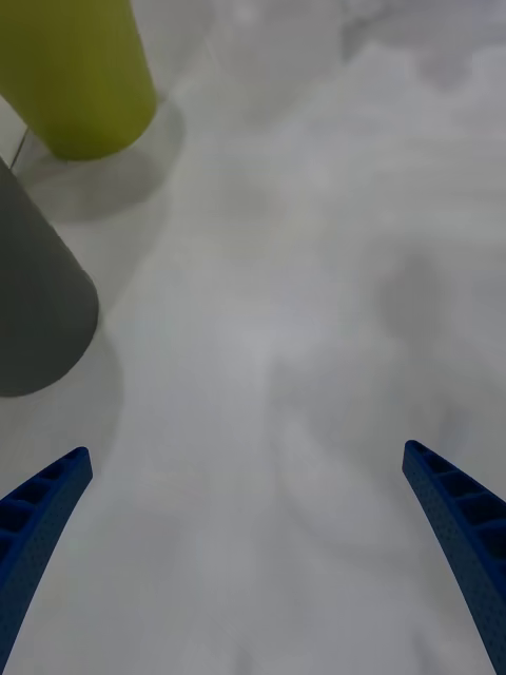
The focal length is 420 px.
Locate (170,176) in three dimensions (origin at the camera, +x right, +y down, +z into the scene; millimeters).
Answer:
(-92, -185, 469)

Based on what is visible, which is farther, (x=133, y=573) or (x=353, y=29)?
(x=353, y=29)

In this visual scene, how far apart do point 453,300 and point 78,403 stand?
1.158 ft

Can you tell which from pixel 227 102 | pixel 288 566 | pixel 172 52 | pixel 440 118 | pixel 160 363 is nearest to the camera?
pixel 288 566

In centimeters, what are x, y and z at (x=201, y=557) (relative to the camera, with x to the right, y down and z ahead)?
(-3.8, 16.8, 31.8)

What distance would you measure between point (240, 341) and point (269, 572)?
189mm

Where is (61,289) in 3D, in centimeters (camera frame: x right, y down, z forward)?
(-15.6, -4.1, 33.9)

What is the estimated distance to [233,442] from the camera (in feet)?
1.141

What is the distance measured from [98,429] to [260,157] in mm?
332

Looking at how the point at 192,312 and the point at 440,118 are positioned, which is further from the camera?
the point at 440,118

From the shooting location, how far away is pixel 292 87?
49.6 centimetres

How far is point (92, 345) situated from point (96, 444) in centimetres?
9.7

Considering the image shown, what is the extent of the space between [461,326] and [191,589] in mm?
306

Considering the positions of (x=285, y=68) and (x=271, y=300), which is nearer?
(x=271, y=300)

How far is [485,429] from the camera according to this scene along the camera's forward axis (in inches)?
12.72

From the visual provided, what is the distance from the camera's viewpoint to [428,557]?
29.6 centimetres

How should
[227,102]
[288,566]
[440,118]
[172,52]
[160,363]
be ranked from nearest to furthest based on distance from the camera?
[288,566] < [160,363] < [440,118] < [227,102] < [172,52]

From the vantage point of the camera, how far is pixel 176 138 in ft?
1.607

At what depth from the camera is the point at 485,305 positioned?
362mm

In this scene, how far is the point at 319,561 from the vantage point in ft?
1.001

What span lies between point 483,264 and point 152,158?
37.4cm

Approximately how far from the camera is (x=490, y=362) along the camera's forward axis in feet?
1.123

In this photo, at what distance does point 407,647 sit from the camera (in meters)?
0.278
